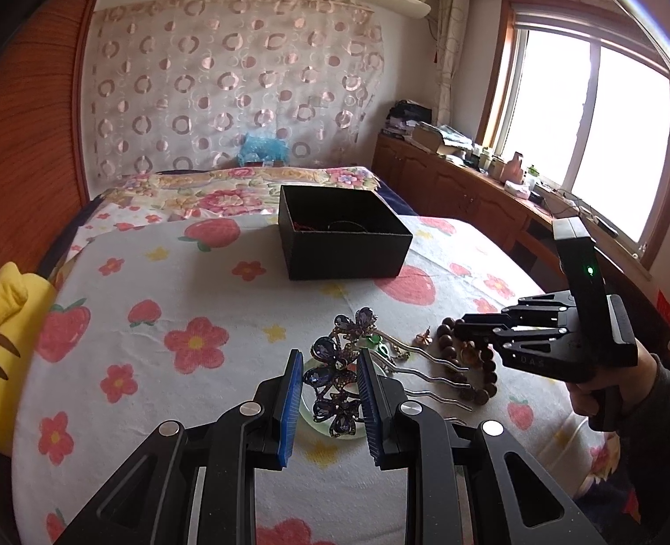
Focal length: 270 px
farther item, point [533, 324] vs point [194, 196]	point [194, 196]
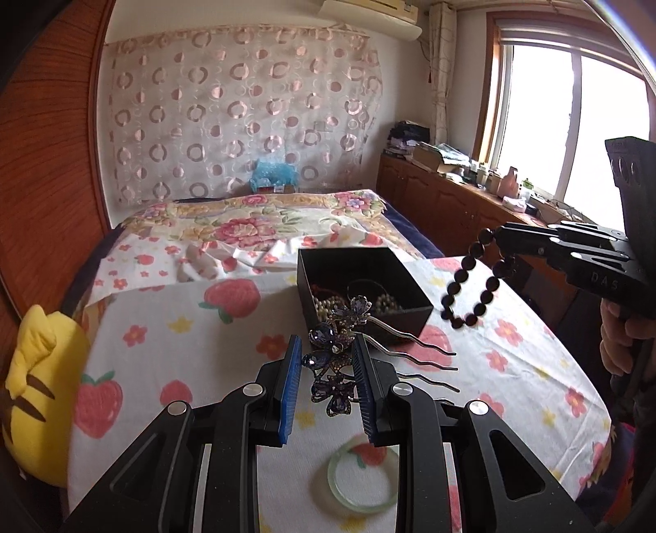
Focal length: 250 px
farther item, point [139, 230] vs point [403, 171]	point [403, 171]
